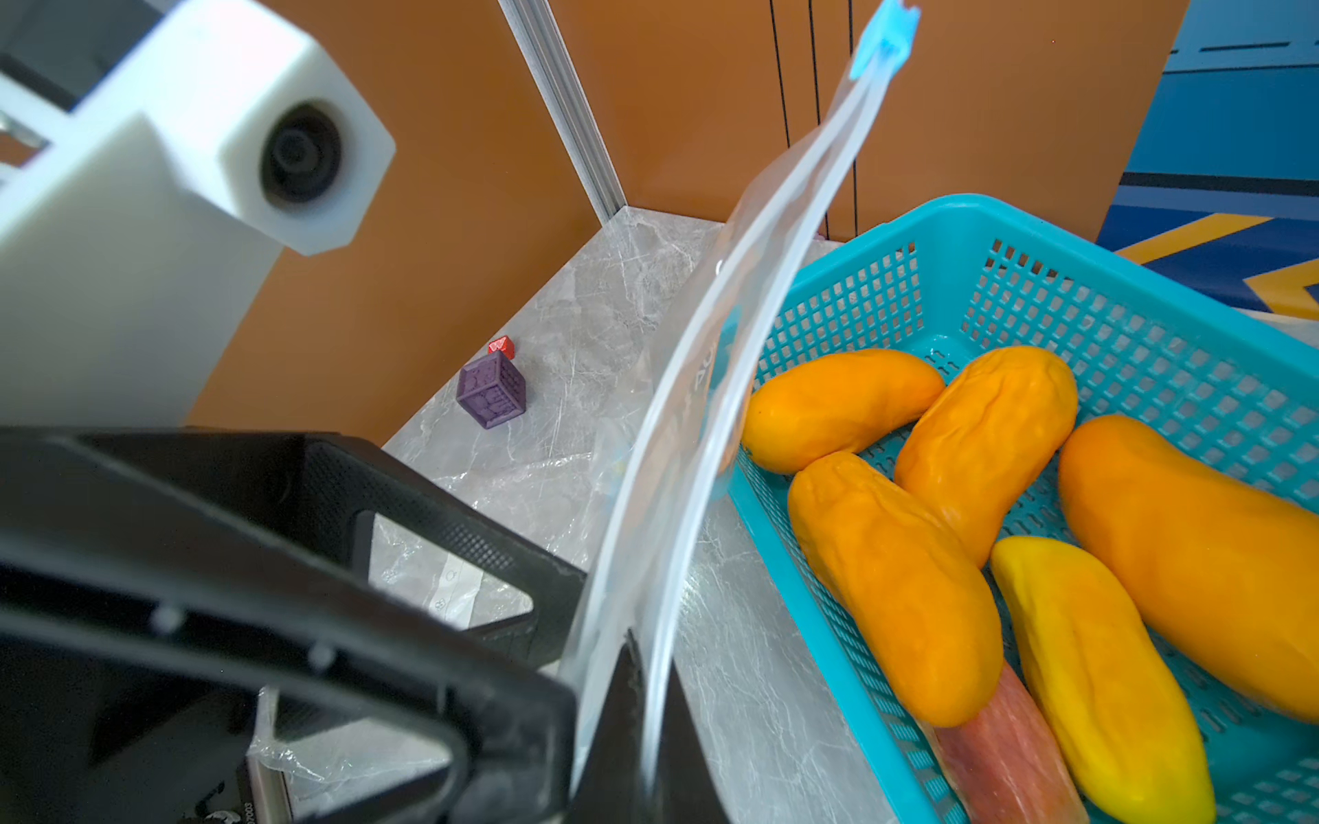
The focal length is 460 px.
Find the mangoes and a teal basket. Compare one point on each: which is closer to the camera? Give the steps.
Mangoes: at (895, 578), depth ≈ 22.0 cm
Teal basket: at (1072, 285), depth ≈ 29.1 cm
Compare the depths: 22.0 < 29.1
Answer: mangoes
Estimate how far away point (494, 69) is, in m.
0.60
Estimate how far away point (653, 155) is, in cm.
65.5
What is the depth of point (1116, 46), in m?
0.30
